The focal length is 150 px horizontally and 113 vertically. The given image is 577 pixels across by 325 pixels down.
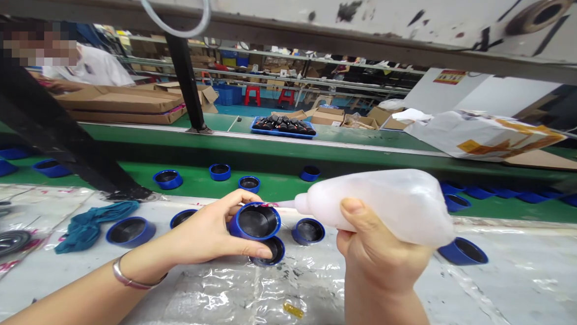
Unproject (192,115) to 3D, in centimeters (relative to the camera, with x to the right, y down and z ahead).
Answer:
(-36.7, -24.1, 55.2)

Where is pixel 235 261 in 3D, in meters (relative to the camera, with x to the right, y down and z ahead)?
(-0.096, 0.237, 0.269)

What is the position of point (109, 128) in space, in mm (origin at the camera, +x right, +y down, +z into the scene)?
(-764, -192, 565)

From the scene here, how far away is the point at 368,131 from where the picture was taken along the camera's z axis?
3.414ft

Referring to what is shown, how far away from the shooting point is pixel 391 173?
0.121m

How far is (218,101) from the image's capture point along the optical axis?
3.107 meters

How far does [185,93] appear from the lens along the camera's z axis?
1.625 ft

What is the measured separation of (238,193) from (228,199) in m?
0.017

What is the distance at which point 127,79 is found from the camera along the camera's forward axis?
0.879 meters

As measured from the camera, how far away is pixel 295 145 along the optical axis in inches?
26.29

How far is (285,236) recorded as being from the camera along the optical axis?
33.0 centimetres

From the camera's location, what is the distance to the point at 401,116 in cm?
114.2

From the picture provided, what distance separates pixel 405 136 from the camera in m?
1.066
